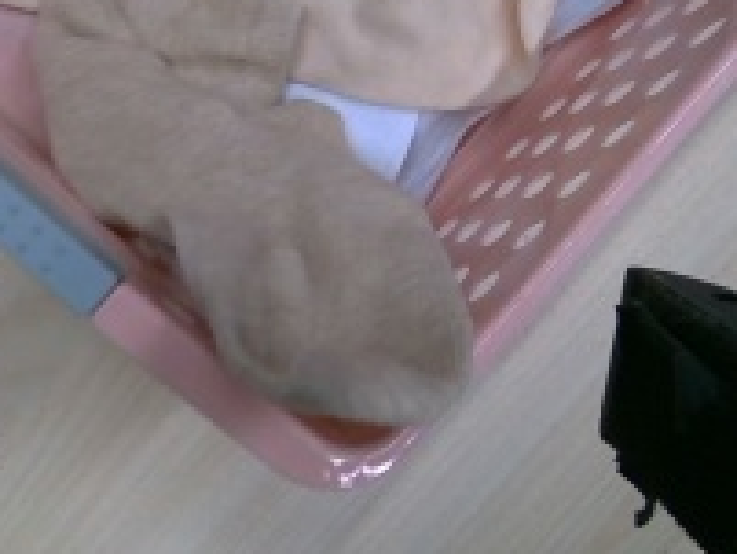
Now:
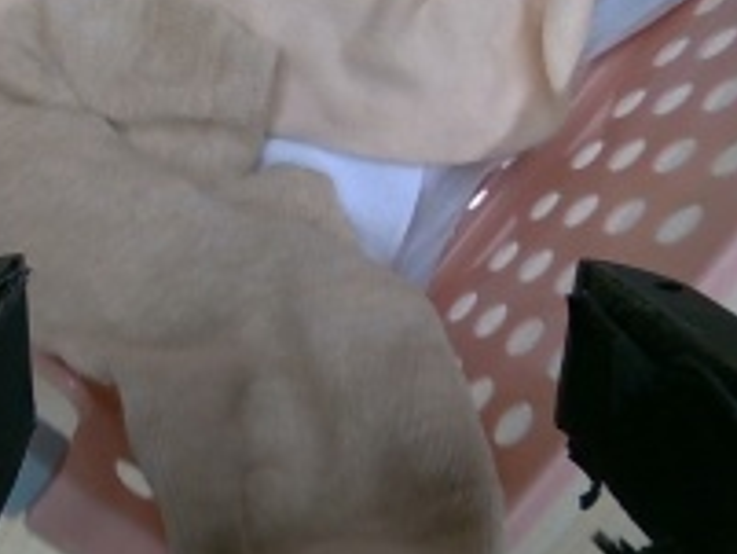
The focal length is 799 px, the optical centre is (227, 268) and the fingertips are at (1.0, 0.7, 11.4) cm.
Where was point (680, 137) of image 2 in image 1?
[624, 89]
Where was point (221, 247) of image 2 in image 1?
[250, 155]
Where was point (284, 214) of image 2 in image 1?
[302, 134]
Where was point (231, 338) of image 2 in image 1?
[254, 227]
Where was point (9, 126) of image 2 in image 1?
[78, 53]
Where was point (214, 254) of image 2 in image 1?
[244, 160]
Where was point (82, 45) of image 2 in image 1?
out of view
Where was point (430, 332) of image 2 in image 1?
[419, 221]
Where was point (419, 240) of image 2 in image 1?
[412, 176]
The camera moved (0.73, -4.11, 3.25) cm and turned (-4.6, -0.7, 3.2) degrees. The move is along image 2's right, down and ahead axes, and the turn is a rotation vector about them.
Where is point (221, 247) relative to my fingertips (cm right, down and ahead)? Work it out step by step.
In image 1: (250, 155)
Lens distortion: small
With the camera's turn undone = (250, 155) rotated by (4.6, 0.7, -3.2) degrees = (252, 87)
Shift in y = 87 − 247 = -160 px
Pixels from centre = 87 − 268 = -181 px
Depth = (focal length × move down − pixels from centre × move ahead) ÷ shift = (799 × (-4.11) − (-181) × 3.25) ÷ (-160) = (-3283.89 − (-588.25)) ÷ (-160) = -2695.64 ÷ (-160) = 16.8 cm
Right of the camera = (x − centre x) × depth ÷ focal length = (221 − 227) × 16.8 ÷ 799 = -0.1 cm
Down from the camera = (y − centre y) × depth ÷ focal length = (247 − 268) × 16.8 ÷ 799 = -0.4 cm
From the fingertips = (right, down, depth) − fingertips = (-0.1, -0.4, 16.8) − (1.0, 0.7, 11.4) = (-1.1, -1.1, 5.4) cm
Would the fingertips close on that exact spot? no
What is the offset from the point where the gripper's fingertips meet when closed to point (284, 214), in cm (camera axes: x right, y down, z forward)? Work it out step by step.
In image 1: (302, 134)
Lens distortion: small
With the camera's turn undone = (302, 134) rotated by (4.6, 0.7, -3.2) degrees = (304, 62)
Shift in y = 62 − 214 = -152 px
Pixels from centre = 62 − 268 = -206 px
Depth = (focal length × move down − pixels from centre × move ahead) ÷ shift = (799 × (-4.11) − (-206) × 3.25) ÷ (-152) = (-3283.89 − (-669.5)) ÷ (-152) = -2614.39 ÷ (-152) = 17.2 cm
Right of the camera = (x − centre x) × depth ÷ focal length = (284 − 227) × 17.2 ÷ 799 = 1.2 cm
Down from the camera = (y − centre y) × depth ÷ focal length = (214 − 268) × 17.2 ÷ 799 = -1.2 cm
From the fingertips = (right, down, depth) − fingertips = (1.2, -1.2, 17.2) − (1.0, 0.7, 11.4) = (0.2, -1.9, 5.8) cm
Would the fingertips close on that exact spot? no
